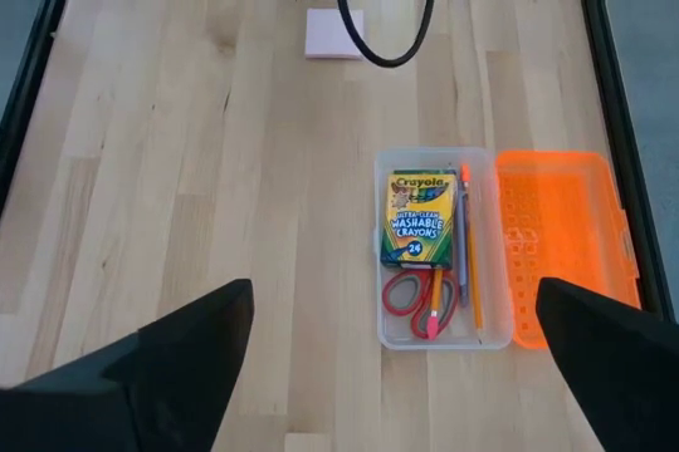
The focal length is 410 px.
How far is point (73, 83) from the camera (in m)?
0.505
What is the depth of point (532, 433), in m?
0.405
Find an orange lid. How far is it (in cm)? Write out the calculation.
Position in the image: (565, 225)
Edge pixels: (506, 251), (629, 238)
Span in the image = sqrt((629 - 506)**2 + (251 - 238)**2) = 124 px
Physical span ~ 13.5 cm
Depth = focal length * physical span / span in the image = 410 * 13.5 / 124 = 44.6 cm
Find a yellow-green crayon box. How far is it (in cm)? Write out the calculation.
Position in the image: (420, 207)
Edge pixels: (415, 266), (421, 169)
Span in the image = sqrt((421 - 415)**2 + (266 - 169)**2) = 97 px
Physical span ~ 10.6 cm
Depth = focal length * physical span / span in the image = 410 * 10.6 / 97 = 44.8 cm
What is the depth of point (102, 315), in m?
0.422
